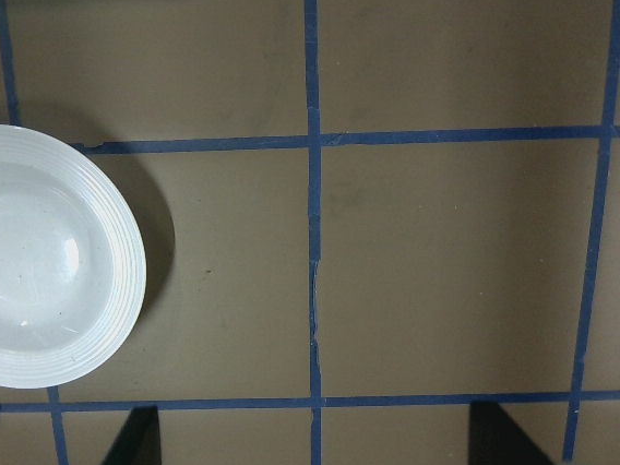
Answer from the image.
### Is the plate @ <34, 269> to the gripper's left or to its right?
Going by the photo, left.

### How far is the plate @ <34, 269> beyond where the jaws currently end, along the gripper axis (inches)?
11 inches.

